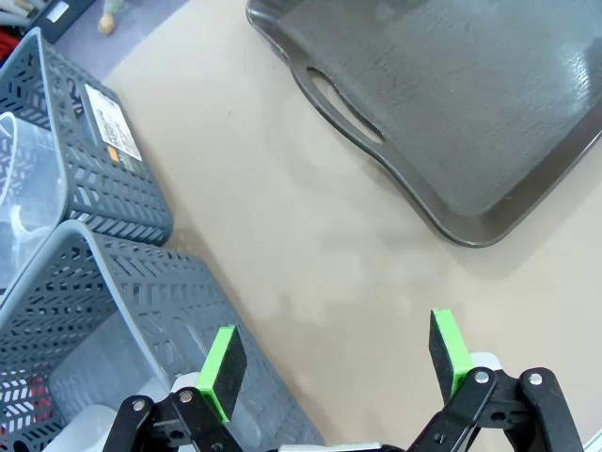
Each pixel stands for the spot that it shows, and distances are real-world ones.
how far between the spot at [99, 248] and the spot at [264, 155]
I'd say 0.156 metres.

distance camera the spot at [476, 201]
About 0.223 metres.

What's the distance to the spot at [56, 225] from the camera position?
Roughly 0.151 metres from the viewpoint.

How far is the spot at [99, 248] from me, looking through this camera?
About 0.145 metres from the camera.

Determine the distance from the spot at [56, 225] to the spot at [395, 307].
My estimate is 0.223 metres.

